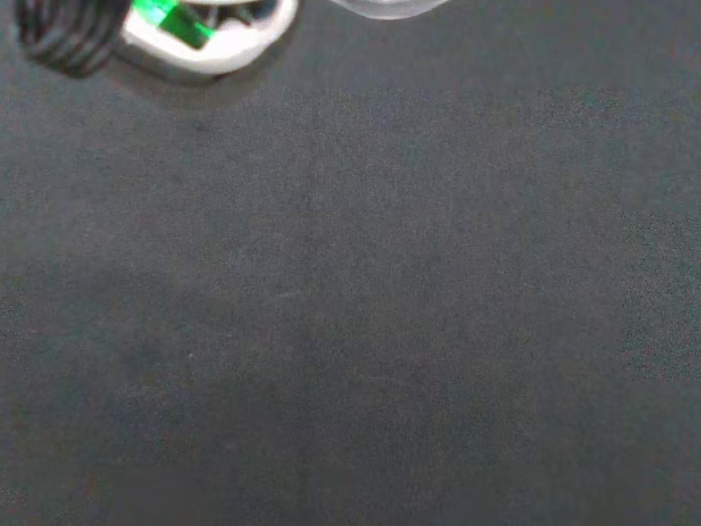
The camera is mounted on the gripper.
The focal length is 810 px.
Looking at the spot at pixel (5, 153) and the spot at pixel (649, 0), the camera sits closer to the spot at pixel (5, 153).
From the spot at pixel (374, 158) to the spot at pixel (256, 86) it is 5 cm.
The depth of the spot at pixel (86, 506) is 23 cm.
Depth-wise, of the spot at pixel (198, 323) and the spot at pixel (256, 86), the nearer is the spot at pixel (198, 323).
